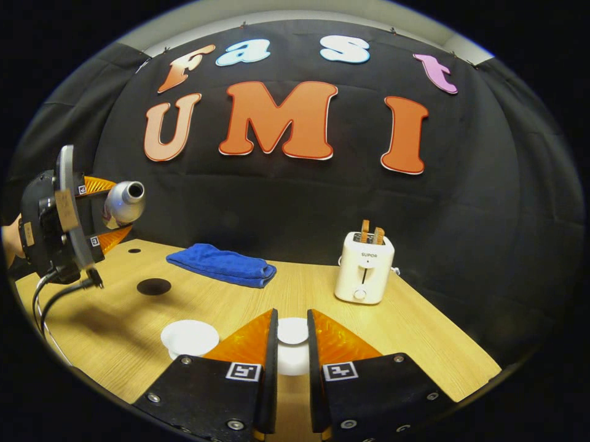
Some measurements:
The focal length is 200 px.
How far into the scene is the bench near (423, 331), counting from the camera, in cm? 28.0cm
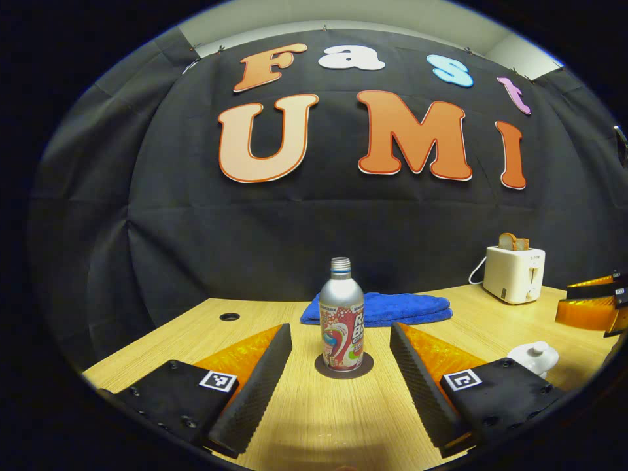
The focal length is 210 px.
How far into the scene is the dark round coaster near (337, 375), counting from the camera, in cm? 23.8cm
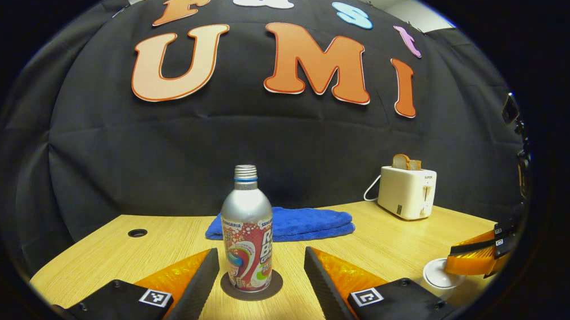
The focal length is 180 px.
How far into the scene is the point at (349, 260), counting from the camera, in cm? 26.7cm
